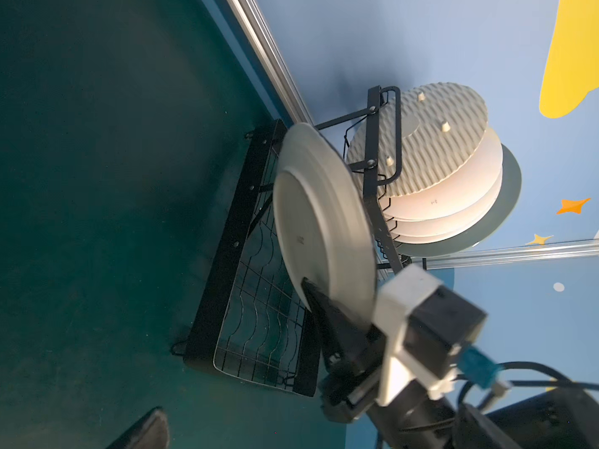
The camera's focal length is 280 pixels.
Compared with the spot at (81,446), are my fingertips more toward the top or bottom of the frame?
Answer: Top
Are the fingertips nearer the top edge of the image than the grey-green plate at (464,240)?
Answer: No
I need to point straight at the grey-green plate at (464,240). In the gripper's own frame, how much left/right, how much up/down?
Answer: Right 213 mm; down 67 mm
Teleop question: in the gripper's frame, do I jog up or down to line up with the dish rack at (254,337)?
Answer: Down
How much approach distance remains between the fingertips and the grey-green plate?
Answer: 286 mm
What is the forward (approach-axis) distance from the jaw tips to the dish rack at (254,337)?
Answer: 322 mm
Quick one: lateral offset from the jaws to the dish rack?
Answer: Left 94 mm
